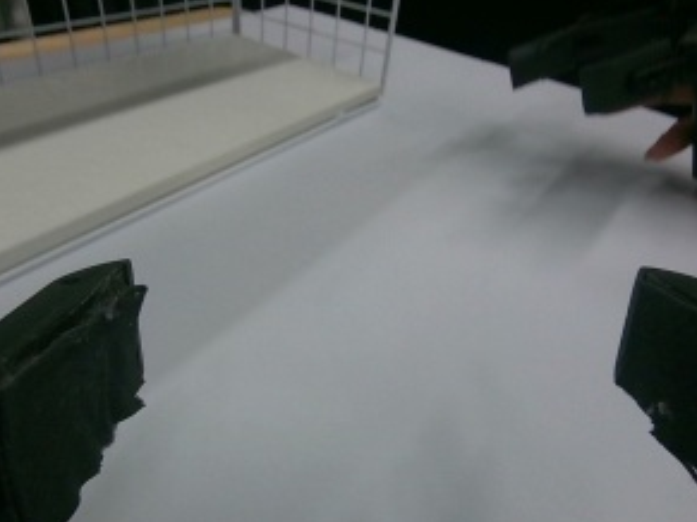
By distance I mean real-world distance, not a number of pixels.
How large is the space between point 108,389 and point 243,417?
0.318 feet

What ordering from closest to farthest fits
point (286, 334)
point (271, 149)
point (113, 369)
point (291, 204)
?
point (113, 369), point (286, 334), point (291, 204), point (271, 149)

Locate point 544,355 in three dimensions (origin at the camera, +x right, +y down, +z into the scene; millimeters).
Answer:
(80, 39, 214)

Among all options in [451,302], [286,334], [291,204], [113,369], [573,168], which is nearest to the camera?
[113,369]

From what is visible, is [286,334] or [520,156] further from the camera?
[520,156]

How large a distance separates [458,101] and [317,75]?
119 millimetres

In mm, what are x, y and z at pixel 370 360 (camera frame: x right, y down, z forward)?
(8, 38, 199)

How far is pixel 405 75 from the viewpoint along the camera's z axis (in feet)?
1.542

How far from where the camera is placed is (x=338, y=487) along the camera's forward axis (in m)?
0.157

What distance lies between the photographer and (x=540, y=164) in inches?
14.08

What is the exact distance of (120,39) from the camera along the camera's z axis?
18.05 inches

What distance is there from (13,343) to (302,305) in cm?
15.6

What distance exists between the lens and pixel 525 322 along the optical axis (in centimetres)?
22.8

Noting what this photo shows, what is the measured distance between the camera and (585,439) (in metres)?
0.183

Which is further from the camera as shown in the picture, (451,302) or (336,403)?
(451,302)

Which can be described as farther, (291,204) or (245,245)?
(291,204)

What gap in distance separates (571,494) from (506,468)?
21mm

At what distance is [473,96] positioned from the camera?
0.446 metres

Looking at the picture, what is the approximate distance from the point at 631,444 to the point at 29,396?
19.0 centimetres

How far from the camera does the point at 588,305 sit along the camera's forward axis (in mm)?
243

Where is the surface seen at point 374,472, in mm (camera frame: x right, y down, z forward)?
(8, 66, 162)

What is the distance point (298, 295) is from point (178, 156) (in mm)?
112

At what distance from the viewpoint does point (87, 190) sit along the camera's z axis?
0.789ft
